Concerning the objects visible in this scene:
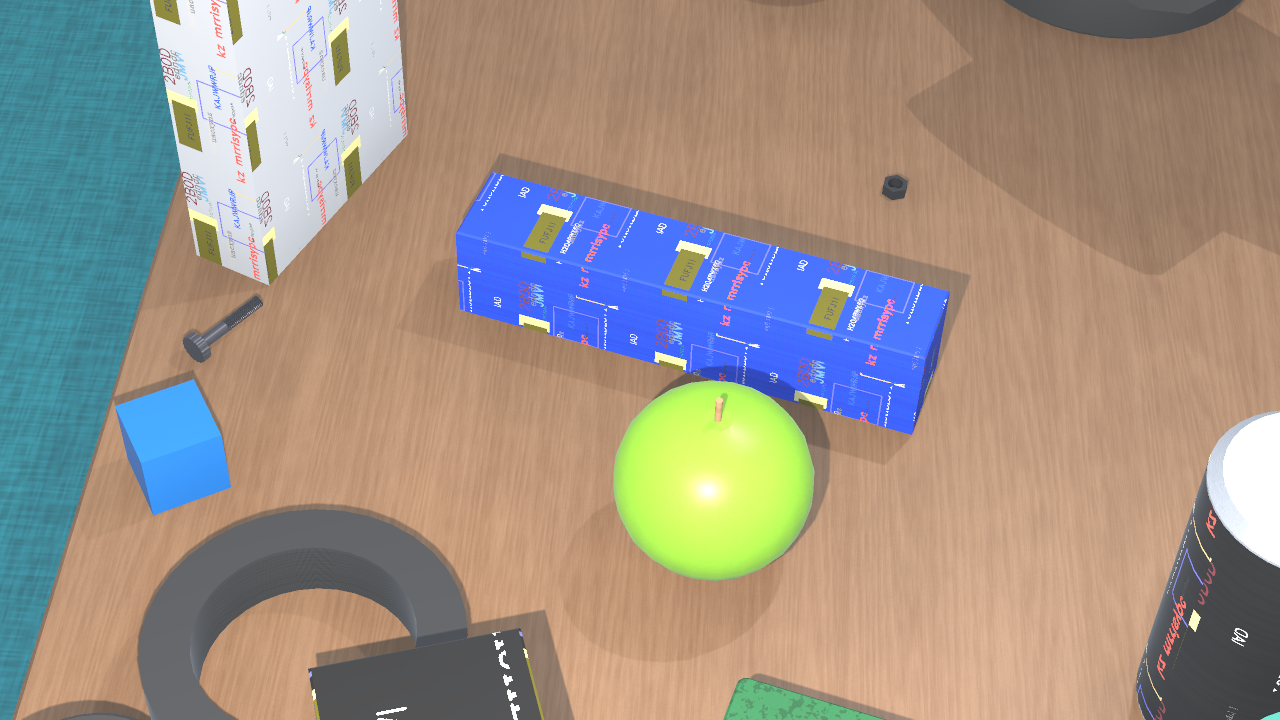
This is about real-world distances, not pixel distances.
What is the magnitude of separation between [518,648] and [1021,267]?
334mm

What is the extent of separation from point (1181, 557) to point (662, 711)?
0.597 ft

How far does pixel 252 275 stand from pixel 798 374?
0.226m

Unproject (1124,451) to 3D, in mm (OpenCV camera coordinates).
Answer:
(184, 35, 824)

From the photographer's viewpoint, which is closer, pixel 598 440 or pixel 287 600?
pixel 287 600

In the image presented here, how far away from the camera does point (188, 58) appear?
2.618 ft

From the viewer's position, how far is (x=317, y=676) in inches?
25.13

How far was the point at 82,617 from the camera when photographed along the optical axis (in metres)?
0.762

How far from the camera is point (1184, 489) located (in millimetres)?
812

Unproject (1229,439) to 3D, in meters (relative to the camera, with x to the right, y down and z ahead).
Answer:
(0.182, 0.025, 0.669)

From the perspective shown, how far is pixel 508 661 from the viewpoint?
64.3 cm

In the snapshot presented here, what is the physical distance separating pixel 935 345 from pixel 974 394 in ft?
0.111

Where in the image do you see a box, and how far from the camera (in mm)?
[701, 301], 813 mm

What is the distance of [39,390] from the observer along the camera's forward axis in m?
1.930

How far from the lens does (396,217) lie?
0.901 meters

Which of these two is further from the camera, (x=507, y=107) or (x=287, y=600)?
(x=507, y=107)

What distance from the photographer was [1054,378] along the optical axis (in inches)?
33.39

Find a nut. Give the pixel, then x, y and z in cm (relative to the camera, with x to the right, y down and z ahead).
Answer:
(894,183), at (10.8, -7.5, 91.8)

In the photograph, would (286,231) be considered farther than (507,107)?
No
